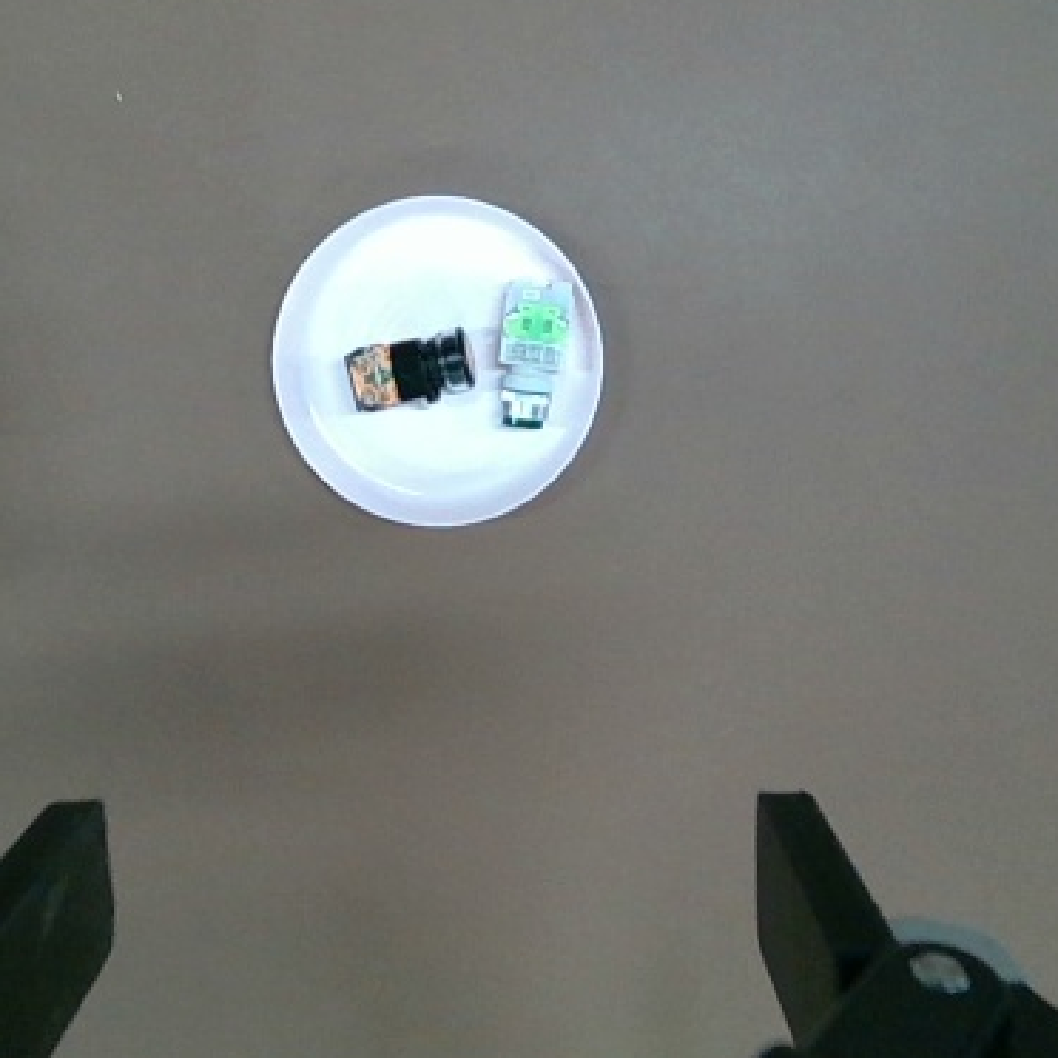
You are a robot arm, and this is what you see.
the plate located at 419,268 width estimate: 18.3 cm
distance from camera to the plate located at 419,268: 62.1 cm
